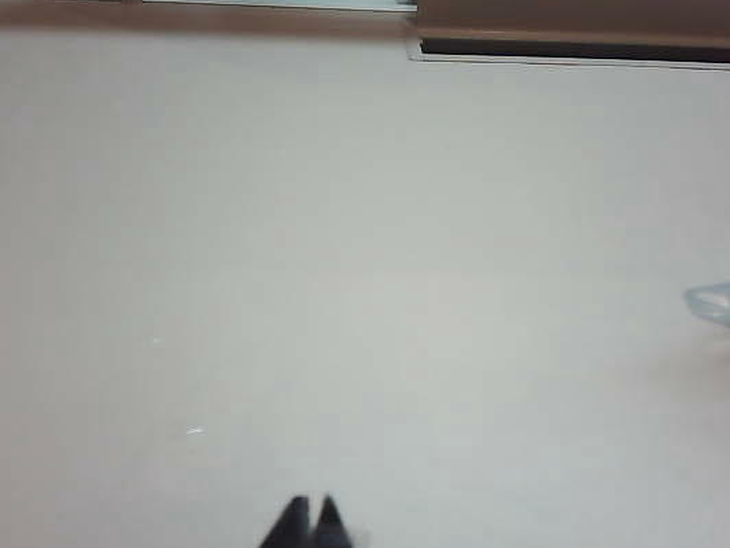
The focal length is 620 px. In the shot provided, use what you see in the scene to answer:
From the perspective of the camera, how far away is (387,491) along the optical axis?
234 mm

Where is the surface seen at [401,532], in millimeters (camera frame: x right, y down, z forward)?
(13, 92, 222)

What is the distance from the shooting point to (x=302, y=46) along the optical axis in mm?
615

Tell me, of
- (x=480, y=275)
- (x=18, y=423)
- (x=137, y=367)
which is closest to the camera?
(x=18, y=423)

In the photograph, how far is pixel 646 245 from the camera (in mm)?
364

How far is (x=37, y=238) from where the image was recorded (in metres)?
0.35

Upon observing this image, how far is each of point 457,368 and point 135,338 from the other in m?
0.15

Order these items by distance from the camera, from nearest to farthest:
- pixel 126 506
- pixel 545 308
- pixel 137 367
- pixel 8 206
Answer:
pixel 126 506 < pixel 137 367 < pixel 545 308 < pixel 8 206

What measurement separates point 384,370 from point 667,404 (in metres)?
0.12

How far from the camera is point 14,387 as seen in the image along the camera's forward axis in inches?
10.59

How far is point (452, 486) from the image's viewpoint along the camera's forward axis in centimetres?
23.6

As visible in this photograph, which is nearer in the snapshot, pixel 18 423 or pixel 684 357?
pixel 18 423

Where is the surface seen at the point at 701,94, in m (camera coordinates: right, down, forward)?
(0.298, -0.159, 0.550)

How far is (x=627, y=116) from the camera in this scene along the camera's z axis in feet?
1.67

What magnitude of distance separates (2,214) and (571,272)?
0.33 metres

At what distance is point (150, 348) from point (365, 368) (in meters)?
0.10

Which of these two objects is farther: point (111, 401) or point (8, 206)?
point (8, 206)

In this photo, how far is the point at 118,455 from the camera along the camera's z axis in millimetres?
244

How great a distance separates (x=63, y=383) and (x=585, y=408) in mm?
224

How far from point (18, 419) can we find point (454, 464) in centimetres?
17.7

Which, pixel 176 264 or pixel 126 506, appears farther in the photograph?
pixel 176 264

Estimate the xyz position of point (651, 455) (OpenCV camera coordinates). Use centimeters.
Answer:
(11.5, 7.3, 25.0)

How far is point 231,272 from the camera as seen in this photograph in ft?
1.09
